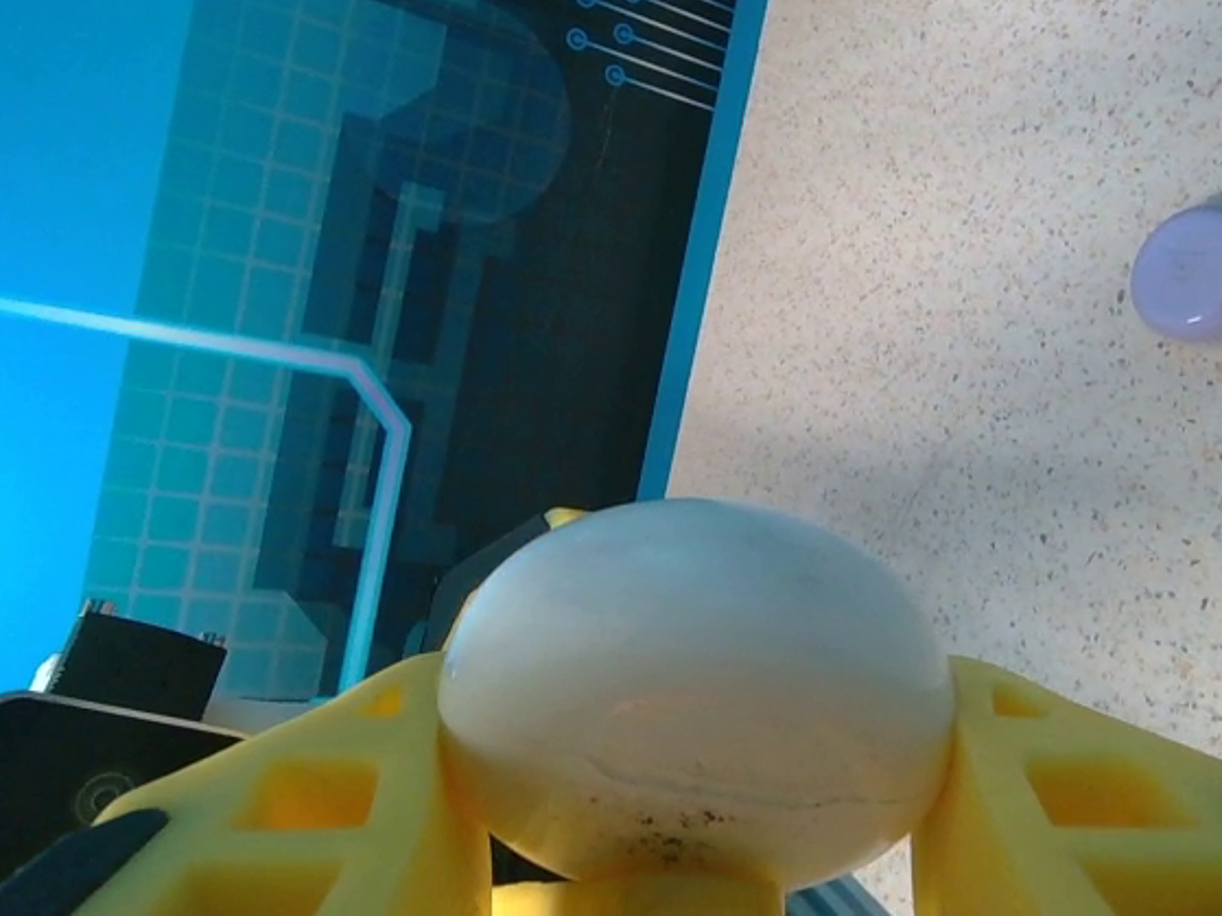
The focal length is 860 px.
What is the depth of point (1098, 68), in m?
0.380
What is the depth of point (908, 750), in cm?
7.3
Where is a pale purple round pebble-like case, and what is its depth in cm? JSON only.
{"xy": [1207, 274], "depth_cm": 29.5}
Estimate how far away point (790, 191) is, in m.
0.611
